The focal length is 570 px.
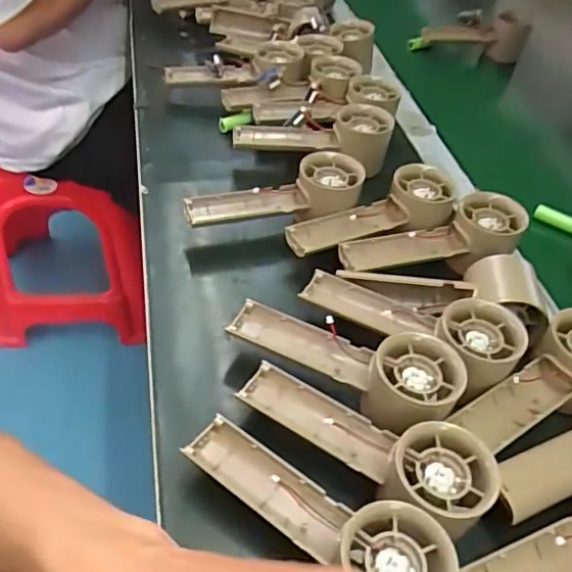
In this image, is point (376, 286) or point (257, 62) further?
point (257, 62)

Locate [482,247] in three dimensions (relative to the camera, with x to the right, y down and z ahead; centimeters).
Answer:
(16.5, -3.2, 48.5)

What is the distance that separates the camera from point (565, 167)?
5.587 feet

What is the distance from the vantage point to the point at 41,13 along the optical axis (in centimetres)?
66.4

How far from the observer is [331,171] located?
20.49 inches

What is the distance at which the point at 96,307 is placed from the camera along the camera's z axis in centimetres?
129.6

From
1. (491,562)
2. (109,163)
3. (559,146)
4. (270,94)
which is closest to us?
(491,562)

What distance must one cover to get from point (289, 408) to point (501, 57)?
0.76 metres

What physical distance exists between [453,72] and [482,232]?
556 millimetres

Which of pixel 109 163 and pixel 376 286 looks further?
pixel 109 163

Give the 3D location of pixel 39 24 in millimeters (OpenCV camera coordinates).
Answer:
(-289, -307, 679)

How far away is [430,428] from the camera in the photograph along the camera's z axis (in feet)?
1.08

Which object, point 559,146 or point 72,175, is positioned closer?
point 72,175

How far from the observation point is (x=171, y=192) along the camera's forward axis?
560 mm

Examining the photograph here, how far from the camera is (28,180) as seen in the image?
107.2 cm

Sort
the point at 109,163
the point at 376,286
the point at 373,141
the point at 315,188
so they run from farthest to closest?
the point at 109,163
the point at 373,141
the point at 315,188
the point at 376,286

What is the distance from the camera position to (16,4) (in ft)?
2.22

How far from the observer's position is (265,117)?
626 mm

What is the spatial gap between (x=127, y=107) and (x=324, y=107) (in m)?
0.43

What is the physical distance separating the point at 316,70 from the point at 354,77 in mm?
44

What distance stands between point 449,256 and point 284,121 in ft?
0.78

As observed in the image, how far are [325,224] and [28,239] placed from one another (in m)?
1.43

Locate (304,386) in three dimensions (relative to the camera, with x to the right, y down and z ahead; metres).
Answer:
(0.012, 0.065, 0.370)
